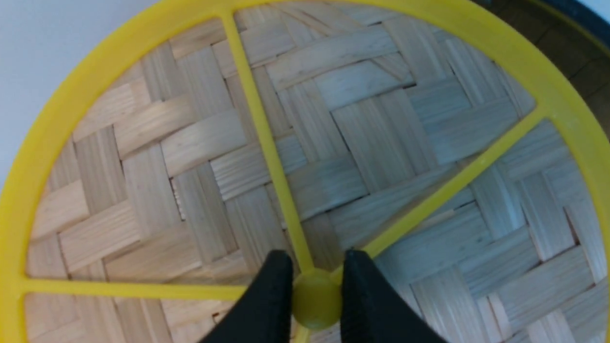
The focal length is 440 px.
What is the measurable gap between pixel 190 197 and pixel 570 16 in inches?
6.11

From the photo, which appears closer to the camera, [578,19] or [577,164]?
[577,164]

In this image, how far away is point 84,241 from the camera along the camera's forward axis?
0.135 meters

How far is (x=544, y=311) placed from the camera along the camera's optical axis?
12.2 cm

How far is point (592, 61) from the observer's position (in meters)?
0.167

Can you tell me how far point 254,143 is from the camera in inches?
5.13

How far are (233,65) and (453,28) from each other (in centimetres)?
7.3

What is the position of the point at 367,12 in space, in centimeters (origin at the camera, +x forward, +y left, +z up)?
(14.1, -2.0, 5.1)

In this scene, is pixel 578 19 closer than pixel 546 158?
No

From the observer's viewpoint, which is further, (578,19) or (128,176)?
(578,19)

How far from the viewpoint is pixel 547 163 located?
0.132 m

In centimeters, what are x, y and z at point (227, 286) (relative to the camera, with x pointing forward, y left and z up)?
(12.7, 2.2, -3.3)

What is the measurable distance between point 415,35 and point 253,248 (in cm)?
8.4

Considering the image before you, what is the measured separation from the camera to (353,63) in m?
0.136

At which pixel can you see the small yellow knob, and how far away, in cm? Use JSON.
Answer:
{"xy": [316, 299], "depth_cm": 10.7}

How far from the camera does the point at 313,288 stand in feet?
0.356

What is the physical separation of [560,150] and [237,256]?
0.102 m

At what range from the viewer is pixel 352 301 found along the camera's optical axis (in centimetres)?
9.7
